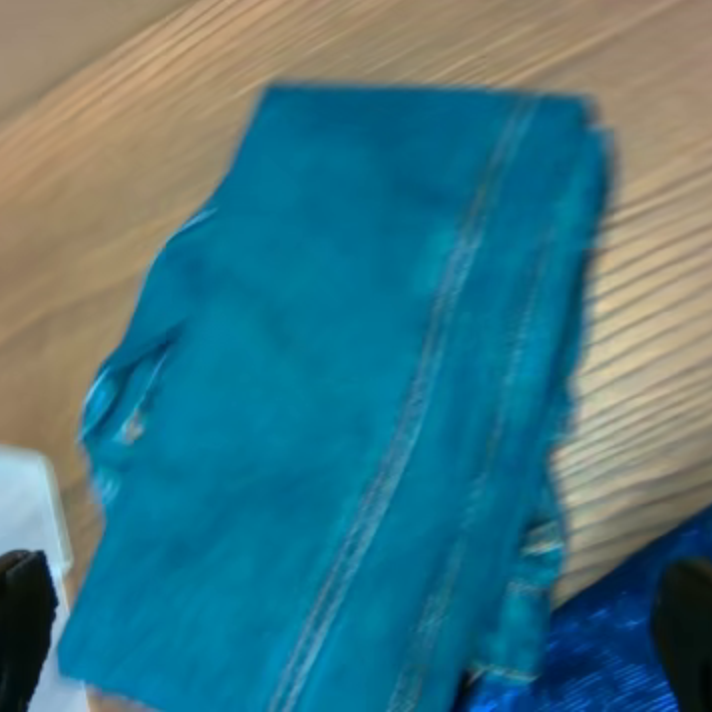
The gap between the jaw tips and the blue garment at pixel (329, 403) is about 0.198 m.
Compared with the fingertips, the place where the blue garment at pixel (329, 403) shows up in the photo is higher.
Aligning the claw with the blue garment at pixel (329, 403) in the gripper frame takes 0.012 m left and 0.072 m down.
